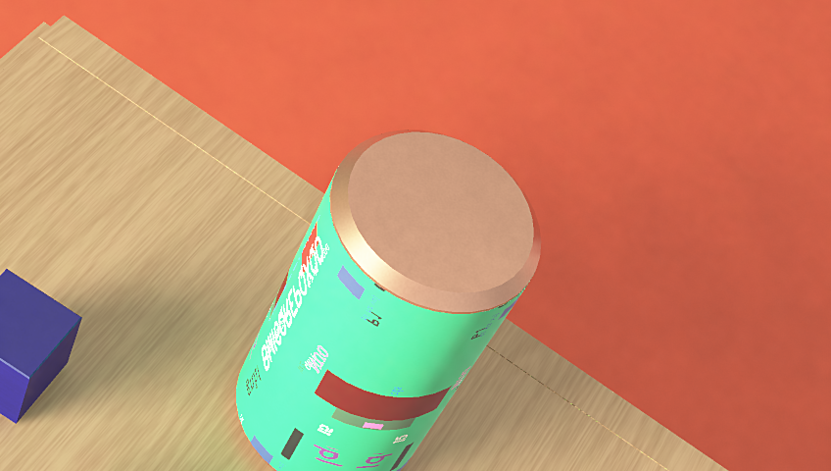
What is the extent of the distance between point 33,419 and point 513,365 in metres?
0.18

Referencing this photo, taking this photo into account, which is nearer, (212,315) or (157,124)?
(212,315)

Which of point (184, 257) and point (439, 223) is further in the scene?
point (184, 257)

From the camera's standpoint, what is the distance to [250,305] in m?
0.61

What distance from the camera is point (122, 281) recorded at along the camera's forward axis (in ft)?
1.97

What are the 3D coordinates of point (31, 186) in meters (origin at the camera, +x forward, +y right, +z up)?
(0.612, -0.137, 0.017)

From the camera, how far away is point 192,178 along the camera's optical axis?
2.093ft

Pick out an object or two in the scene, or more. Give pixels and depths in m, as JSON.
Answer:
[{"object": "can", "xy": [386, 304], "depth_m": 0.491}]

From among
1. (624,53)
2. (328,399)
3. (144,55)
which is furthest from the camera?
(624,53)

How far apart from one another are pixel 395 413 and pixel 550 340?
0.46 m

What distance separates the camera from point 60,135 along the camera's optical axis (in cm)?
62.9

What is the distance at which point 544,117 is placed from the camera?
108.5 cm

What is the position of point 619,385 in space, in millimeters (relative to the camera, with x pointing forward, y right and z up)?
(980, 117, -85)

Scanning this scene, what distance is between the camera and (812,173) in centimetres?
113.7

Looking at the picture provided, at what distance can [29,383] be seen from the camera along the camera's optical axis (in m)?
0.54

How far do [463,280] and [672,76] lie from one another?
68.4cm

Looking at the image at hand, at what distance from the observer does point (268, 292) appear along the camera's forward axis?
2.031ft

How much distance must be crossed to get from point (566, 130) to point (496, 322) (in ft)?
1.92
